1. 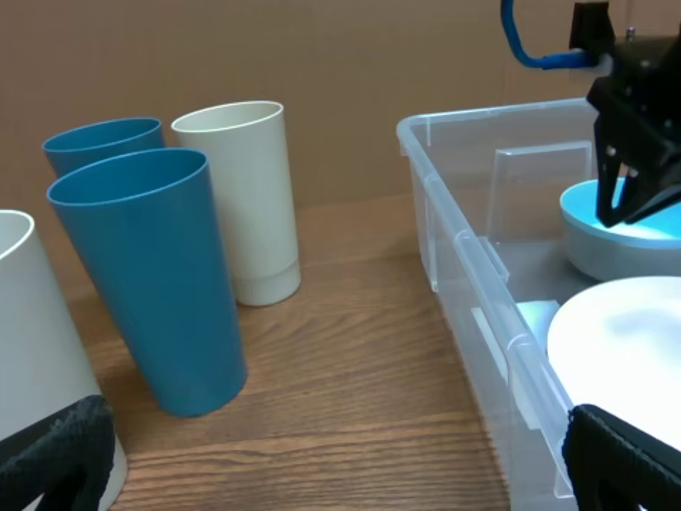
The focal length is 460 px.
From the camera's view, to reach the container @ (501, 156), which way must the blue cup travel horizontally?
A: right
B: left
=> A
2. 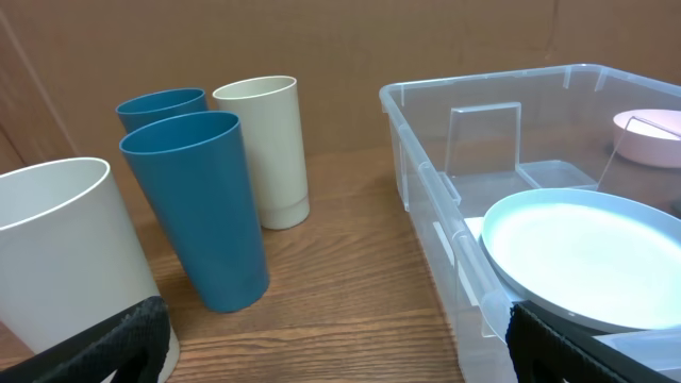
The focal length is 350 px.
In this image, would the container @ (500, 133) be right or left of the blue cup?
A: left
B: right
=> B
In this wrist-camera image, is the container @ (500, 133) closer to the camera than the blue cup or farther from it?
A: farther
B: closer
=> A
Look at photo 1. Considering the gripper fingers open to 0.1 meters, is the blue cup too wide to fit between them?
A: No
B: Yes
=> A
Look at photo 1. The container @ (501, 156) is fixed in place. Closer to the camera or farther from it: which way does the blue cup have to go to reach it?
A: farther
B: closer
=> A
